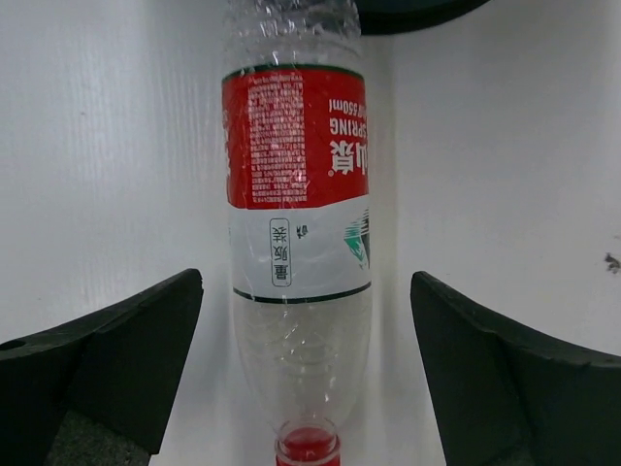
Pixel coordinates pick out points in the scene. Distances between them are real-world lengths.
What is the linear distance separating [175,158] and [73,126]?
0.178ft

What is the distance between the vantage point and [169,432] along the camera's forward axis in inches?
8.26

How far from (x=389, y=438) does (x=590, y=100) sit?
220 mm

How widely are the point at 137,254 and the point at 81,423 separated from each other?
5.35 inches

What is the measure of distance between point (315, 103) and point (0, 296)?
195 mm

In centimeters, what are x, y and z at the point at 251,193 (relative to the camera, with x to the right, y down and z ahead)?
(-2.6, -1.4, 14.6)

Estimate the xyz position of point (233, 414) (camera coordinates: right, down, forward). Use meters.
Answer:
(-0.048, 0.102, 0.211)

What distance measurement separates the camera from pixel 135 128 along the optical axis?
0.20 meters

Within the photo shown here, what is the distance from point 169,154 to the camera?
0.20 m

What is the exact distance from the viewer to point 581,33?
0.20 m

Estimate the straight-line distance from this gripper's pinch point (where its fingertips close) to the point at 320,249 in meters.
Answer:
0.01

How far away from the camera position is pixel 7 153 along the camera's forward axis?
19.4cm

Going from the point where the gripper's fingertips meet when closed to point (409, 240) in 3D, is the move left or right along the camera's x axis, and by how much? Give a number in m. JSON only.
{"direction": "right", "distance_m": 0.055}

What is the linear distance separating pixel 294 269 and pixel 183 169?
9.1cm

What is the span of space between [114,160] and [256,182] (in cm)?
9.9

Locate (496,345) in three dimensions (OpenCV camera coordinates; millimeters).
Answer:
(37, 24, 78)

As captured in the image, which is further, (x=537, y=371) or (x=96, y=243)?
(x=96, y=243)

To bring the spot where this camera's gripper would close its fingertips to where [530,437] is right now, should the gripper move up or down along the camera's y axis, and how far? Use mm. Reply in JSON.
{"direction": "down", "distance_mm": 17}

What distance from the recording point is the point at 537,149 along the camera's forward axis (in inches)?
8.17

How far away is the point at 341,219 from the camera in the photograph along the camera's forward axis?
152mm

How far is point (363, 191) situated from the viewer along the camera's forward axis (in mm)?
160

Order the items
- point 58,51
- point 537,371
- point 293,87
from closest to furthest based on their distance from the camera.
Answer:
point 537,371
point 293,87
point 58,51

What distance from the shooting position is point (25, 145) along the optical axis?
19.4cm

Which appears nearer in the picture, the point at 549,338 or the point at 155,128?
the point at 549,338

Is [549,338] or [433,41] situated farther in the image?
[433,41]

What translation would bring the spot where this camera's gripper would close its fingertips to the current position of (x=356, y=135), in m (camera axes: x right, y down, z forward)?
(0.021, -0.057, 0.005)

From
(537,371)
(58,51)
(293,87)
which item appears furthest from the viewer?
(58,51)
